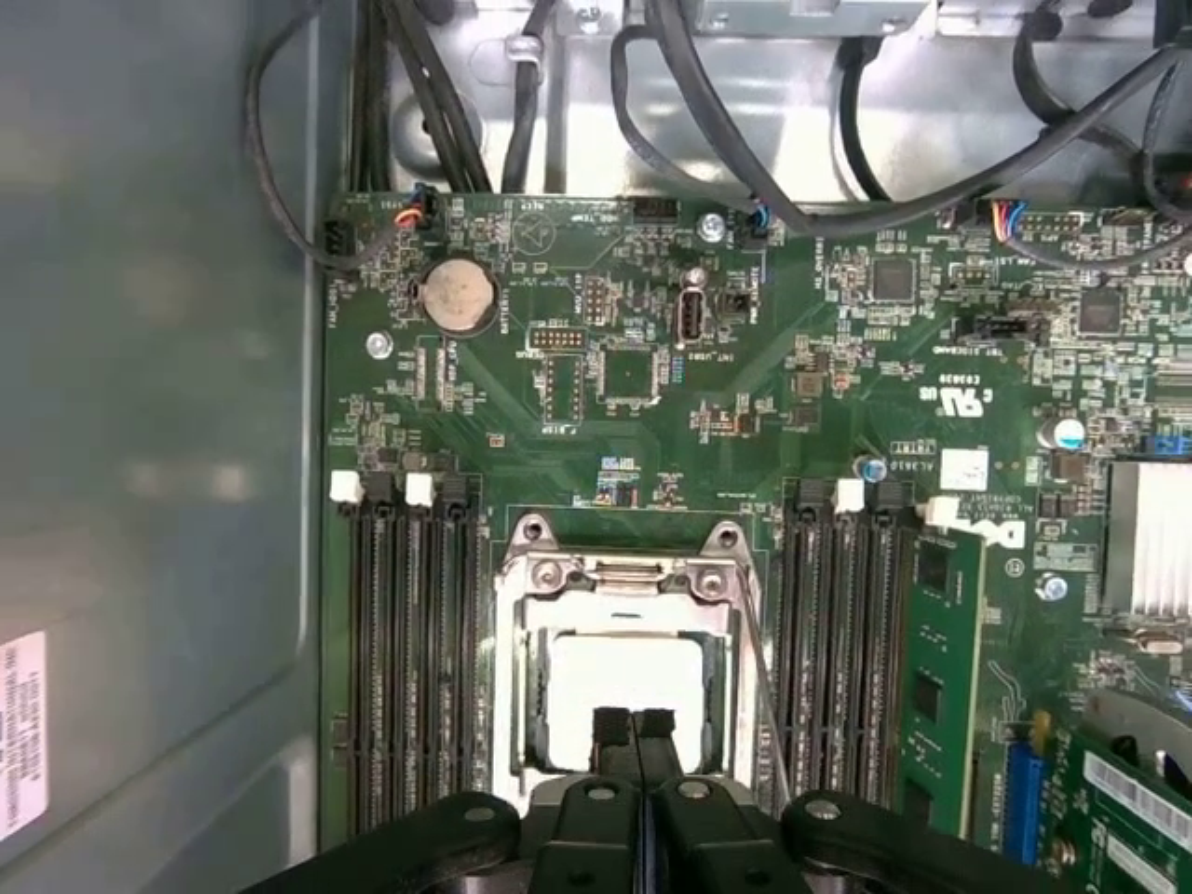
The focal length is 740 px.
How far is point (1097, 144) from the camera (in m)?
0.20
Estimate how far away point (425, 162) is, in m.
0.23
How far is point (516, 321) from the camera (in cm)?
21.2
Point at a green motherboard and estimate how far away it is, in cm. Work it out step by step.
Position in the image: (907, 405)
Edge pixels: (327, 517), (1105, 536)
Apparent size = sqrt((1105 - 327)**2 + (536 - 517)**2) = 778 px
Physical size ~ 22.3 cm
Depth = focal length * physical size / apparent size = 740 * 22.3 / 778 = 21.2 cm
